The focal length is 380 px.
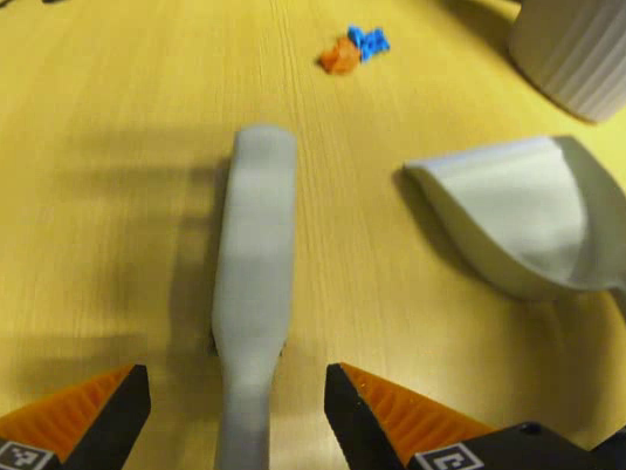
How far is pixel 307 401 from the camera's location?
0.194 metres

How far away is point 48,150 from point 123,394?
0.223 m

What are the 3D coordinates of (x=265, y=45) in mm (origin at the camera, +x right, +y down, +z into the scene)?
(-39, -205, 313)

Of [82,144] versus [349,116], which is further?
[349,116]

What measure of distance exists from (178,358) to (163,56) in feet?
0.945

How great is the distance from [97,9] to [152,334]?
1.364ft

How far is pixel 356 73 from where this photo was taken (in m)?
0.315

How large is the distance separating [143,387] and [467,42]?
503mm

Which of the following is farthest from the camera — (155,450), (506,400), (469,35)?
(469,35)

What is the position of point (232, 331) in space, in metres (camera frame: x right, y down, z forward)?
(-0.031, 0.045, 0.144)

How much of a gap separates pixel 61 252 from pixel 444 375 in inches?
10.22

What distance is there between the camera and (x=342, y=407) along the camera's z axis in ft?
0.433

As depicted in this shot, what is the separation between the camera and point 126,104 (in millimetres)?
256

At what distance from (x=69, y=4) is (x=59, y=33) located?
0.090 m

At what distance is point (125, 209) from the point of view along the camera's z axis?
220mm

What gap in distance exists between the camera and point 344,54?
296mm

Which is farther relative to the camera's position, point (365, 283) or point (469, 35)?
point (469, 35)

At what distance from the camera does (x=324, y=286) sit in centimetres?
22.5

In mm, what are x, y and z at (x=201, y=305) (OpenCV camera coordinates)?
(-62, 47, 204)

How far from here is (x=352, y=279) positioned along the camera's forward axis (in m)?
0.230

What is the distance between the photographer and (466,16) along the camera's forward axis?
0.425m

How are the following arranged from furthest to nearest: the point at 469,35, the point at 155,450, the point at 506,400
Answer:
the point at 469,35 → the point at 506,400 → the point at 155,450

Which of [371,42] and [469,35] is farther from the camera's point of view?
[469,35]
